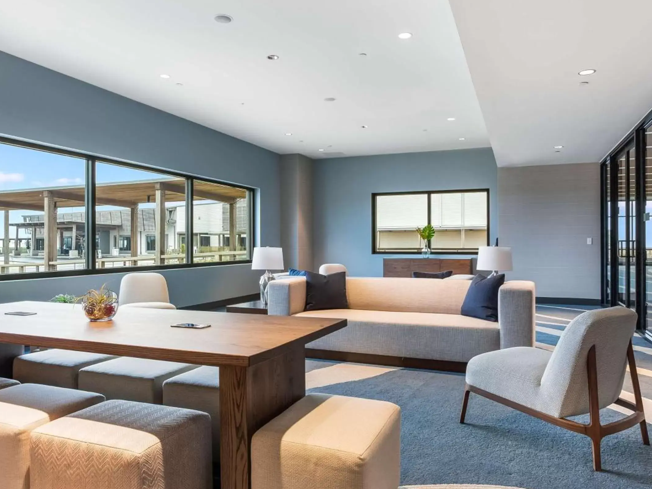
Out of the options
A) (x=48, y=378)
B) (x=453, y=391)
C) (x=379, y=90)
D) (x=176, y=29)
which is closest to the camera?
(x=48, y=378)

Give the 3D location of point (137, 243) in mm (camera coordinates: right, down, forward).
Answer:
(-2506, -16, 6655)

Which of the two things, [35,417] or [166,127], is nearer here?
[35,417]

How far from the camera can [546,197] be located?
857 cm

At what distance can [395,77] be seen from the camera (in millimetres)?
5357

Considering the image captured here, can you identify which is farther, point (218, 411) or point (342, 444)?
point (218, 411)

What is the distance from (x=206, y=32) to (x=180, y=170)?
3173mm

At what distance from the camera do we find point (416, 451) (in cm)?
244

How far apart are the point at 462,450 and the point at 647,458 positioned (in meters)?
0.86

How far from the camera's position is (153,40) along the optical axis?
4.32 m

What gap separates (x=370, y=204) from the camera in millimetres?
9951

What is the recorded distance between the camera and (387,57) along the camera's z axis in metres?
4.78

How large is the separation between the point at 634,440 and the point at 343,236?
7.74m

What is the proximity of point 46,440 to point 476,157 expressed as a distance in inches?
346

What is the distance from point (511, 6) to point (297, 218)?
7021 millimetres

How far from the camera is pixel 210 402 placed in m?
2.17

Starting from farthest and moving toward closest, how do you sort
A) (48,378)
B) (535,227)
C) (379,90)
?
(535,227), (379,90), (48,378)

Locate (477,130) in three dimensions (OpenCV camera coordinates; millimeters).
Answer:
(2373, -1785, 7921)

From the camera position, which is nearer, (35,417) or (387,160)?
(35,417)

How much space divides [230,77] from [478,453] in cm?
435

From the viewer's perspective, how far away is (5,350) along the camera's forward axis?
106 inches

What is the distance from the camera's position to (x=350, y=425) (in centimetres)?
169

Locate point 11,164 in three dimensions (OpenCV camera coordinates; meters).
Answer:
(-3.14, -0.80, 4.98)
